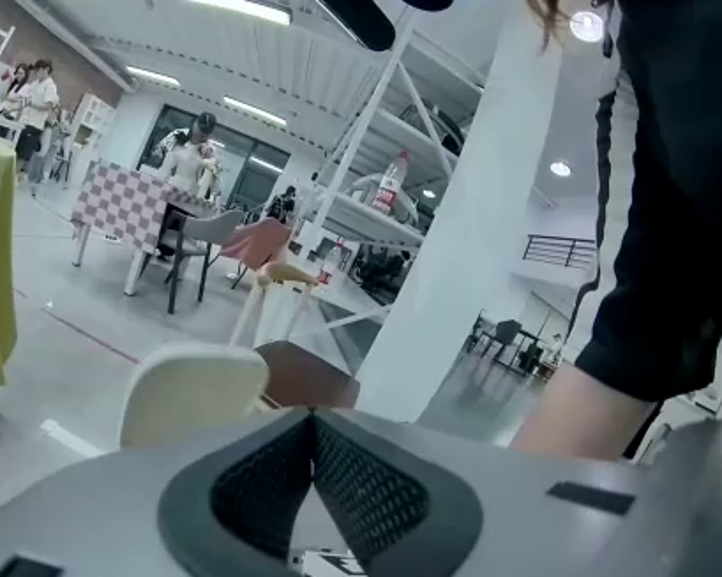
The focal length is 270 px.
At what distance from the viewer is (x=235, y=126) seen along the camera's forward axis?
13.481ft

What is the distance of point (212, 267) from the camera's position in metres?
2.990

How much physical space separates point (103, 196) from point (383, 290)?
4.041 meters

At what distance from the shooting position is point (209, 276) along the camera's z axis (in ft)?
8.466

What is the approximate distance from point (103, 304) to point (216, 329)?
0.735 metres

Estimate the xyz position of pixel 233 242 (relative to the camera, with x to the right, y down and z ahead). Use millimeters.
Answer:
(-1347, -495, 2601)

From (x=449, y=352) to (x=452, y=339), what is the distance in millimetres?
53

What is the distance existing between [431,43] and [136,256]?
2039mm

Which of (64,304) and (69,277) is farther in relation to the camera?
(69,277)

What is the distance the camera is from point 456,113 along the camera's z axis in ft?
4.758

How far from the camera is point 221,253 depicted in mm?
2631

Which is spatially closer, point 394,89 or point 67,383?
point 67,383

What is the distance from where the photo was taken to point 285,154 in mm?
4449

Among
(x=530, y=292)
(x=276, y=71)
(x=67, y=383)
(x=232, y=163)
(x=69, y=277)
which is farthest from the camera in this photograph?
(x=530, y=292)

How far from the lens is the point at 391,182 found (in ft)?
3.837

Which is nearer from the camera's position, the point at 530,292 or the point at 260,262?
the point at 260,262

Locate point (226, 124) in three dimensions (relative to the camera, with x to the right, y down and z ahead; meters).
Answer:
(-2.422, -3.140, 4.085)

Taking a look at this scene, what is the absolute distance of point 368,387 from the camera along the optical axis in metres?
1.132

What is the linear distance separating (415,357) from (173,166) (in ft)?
5.638

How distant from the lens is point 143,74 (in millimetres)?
2943

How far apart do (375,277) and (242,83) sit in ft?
13.232

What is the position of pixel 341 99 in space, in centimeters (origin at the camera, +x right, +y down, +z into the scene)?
(-18.9, -278.3, 342.8)

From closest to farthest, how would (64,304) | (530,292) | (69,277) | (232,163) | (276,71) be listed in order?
(64,304)
(69,277)
(276,71)
(232,163)
(530,292)
